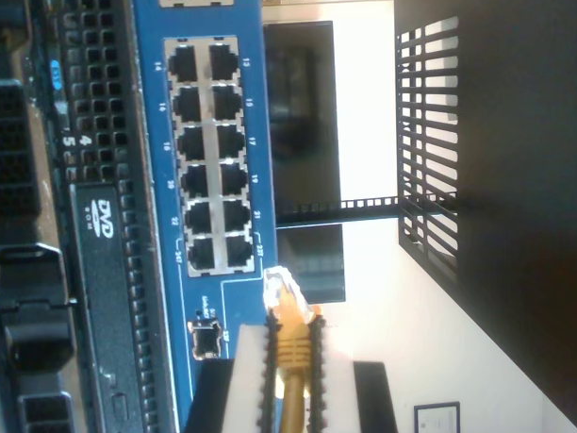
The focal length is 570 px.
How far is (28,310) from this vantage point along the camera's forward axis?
207 mm

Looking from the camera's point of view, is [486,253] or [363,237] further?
[363,237]

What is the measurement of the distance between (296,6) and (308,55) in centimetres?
25.3

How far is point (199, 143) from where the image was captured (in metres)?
0.211

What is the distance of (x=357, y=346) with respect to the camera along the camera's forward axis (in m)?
3.659

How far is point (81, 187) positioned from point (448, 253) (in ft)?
1.182

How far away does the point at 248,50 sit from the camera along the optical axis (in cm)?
20.5

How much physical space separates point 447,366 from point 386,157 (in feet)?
5.312

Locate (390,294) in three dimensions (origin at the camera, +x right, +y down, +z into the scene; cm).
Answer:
(62.8, 48.1, 352.1)

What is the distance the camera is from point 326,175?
295.2 cm

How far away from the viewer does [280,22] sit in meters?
2.906

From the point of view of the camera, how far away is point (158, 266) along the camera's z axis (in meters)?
0.211

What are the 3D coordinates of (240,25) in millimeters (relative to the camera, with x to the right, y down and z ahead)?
(-17, -67, 203)

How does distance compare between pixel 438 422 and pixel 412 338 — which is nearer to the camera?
pixel 412 338

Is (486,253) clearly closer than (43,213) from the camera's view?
No

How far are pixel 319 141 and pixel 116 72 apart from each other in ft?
9.071

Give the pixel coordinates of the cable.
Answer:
[291, 367]

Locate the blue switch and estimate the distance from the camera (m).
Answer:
[156,225], 0.214 m

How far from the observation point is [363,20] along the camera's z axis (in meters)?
2.892
